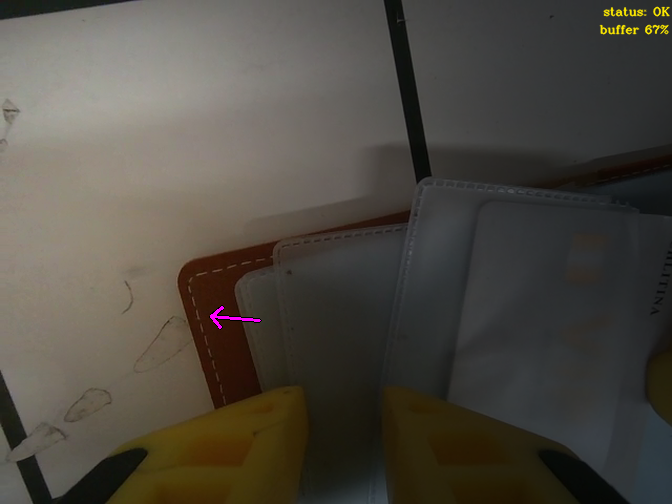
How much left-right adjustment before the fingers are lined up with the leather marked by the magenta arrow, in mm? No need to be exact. 28 mm to the left
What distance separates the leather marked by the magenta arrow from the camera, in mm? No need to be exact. 91 mm
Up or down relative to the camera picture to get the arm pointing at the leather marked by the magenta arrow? Up
